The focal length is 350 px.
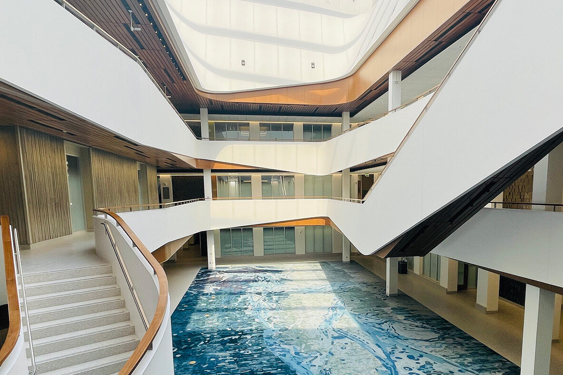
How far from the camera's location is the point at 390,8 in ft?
40.0

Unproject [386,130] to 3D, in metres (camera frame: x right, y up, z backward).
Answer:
(3.52, 1.85, -11.36)

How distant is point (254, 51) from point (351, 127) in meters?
5.99

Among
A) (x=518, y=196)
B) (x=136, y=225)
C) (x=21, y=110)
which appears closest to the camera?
(x=21, y=110)

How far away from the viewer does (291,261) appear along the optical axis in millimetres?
19942

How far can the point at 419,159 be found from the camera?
7065 mm

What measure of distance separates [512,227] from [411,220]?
2.07 m

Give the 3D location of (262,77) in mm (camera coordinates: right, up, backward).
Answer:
(-776, 5338, -17805)

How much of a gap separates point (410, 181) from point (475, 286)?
9.81m

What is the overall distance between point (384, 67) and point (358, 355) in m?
9.96

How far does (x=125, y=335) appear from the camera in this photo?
17.8ft

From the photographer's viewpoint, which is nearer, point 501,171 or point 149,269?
point 149,269

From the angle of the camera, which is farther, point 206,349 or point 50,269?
point 206,349

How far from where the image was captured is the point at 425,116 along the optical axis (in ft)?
22.7

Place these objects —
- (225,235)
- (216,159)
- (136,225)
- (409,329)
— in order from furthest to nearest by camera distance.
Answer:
(225,235), (216,159), (409,329), (136,225)

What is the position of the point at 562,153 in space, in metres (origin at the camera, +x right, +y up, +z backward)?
(6.58, 0.79, -7.63)

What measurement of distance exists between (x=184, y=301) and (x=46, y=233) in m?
5.34

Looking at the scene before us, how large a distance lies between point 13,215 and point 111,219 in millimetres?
3801

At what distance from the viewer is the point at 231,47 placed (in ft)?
57.5

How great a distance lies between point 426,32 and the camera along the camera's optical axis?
9.70 m

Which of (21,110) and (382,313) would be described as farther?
(382,313)

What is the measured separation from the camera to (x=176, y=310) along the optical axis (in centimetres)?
1271

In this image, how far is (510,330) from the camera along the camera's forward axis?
32.8 ft
